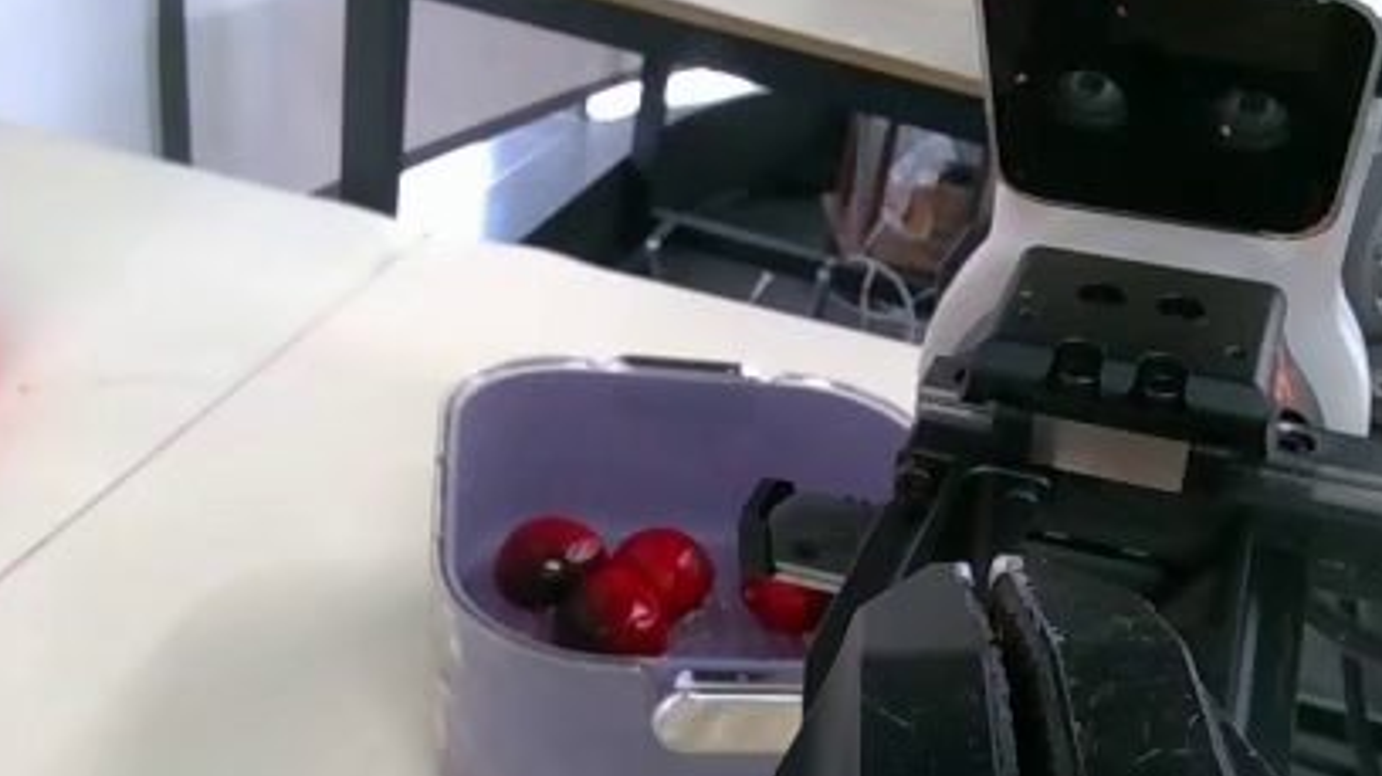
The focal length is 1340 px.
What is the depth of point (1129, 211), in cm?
15.6
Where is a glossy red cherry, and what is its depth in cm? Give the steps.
Pixel: (553, 554)
Endpoints: (507, 598), (581, 524)
Apparent size = sqrt((581 - 507)^2 + (598 - 524)^2) = 105 px
Actual size ≈ 3.0 cm
Depth = focal length * actual size / apparent size = 1340 * 3.0 / 105 = 38.3 cm
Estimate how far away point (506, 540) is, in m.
0.40
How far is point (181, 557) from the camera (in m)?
0.41
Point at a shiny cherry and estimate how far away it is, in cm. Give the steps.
Pixel: (665, 557)
Endpoints: (635, 533), (704, 598)
Apparent size = sqrt((704 - 635)^2 + (598 - 533)^2) = 95 px
Actual size ≈ 2.9 cm
Depth = focal length * actual size / apparent size = 1340 * 2.9 / 95 = 40.9 cm
